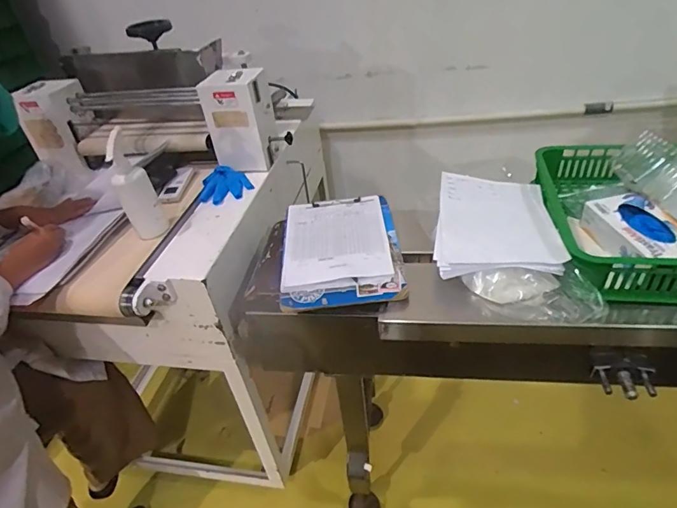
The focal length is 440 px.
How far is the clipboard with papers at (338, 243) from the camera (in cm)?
95.2
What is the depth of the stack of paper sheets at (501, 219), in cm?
88.8
